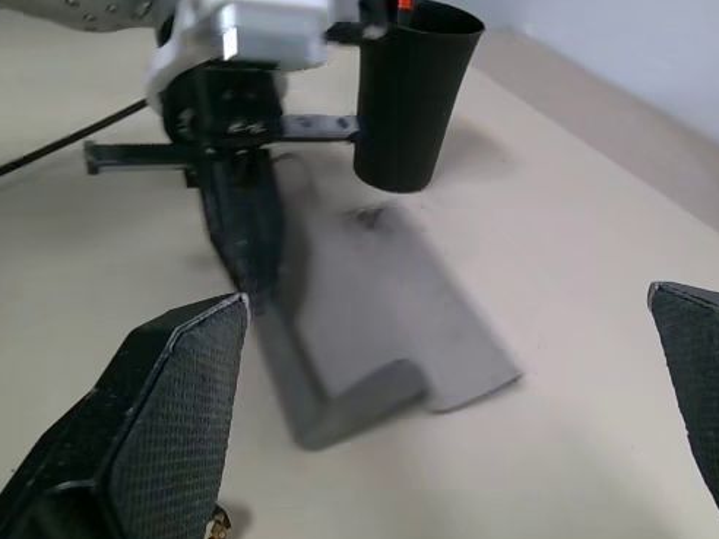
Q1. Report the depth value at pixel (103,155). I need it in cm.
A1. About 26.7 cm.

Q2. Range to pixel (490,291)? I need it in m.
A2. About 0.336 m.

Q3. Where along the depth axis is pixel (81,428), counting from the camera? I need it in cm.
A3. About 6.2 cm.

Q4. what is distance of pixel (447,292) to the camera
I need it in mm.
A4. About 328 mm.

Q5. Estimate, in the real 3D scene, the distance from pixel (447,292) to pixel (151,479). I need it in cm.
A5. About 27.4 cm.

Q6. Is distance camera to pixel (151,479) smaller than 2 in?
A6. Nope.

